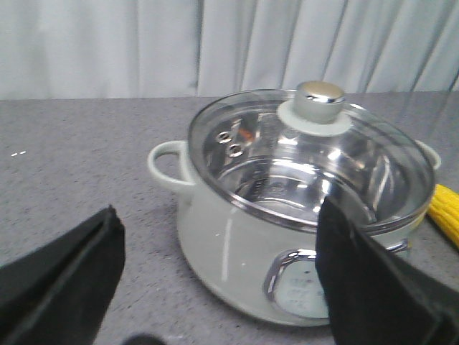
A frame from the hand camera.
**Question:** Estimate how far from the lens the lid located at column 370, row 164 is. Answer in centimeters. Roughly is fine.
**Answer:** 40 cm

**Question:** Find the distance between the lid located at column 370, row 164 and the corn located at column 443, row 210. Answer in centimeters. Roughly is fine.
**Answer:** 14 cm

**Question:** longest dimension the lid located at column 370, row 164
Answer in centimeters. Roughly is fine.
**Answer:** 22 cm

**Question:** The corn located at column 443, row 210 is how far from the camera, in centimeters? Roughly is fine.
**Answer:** 46 cm

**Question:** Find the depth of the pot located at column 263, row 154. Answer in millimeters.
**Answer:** 449 mm

